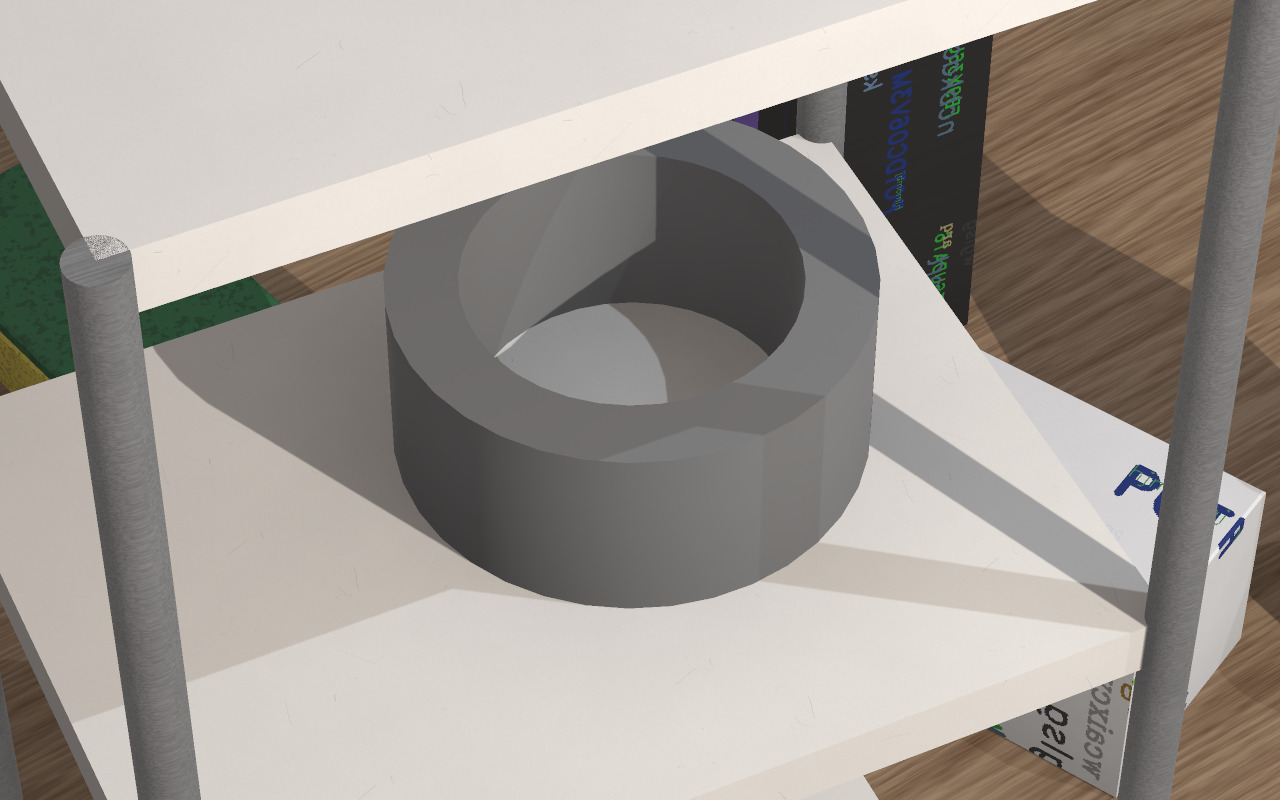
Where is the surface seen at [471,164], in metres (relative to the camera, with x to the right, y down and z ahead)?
(-0.029, -0.040, 0.699)

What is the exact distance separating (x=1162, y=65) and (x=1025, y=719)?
0.287 meters

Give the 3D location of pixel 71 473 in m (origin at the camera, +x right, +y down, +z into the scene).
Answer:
(-0.128, 0.017, 0.924)

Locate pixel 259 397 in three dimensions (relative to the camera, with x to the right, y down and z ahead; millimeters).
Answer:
(-87, -1, 940)

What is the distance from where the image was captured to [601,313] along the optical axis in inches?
37.70

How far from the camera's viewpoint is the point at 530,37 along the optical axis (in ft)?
2.338

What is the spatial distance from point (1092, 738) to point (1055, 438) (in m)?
0.084

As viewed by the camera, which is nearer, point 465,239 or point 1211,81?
point 465,239

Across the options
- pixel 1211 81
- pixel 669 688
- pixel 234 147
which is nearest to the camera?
pixel 234 147

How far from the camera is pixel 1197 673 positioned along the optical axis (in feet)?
3.796

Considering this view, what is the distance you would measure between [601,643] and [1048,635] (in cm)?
9.7

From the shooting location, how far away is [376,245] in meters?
1.287

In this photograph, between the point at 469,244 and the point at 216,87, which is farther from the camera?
the point at 469,244

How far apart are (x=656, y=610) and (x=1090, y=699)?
0.255 m

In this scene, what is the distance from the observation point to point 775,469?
0.879m

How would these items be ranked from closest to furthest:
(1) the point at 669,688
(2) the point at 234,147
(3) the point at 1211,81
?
(2) the point at 234,147 < (1) the point at 669,688 < (3) the point at 1211,81

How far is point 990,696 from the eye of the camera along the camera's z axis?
2.909 ft

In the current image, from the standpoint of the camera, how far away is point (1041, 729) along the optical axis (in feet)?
3.750

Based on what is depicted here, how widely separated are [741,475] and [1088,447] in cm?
28.9

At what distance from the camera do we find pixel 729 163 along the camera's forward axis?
36.32 inches

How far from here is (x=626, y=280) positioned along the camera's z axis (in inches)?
37.57

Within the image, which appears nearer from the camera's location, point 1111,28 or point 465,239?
point 465,239

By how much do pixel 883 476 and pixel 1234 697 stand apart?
0.909ft
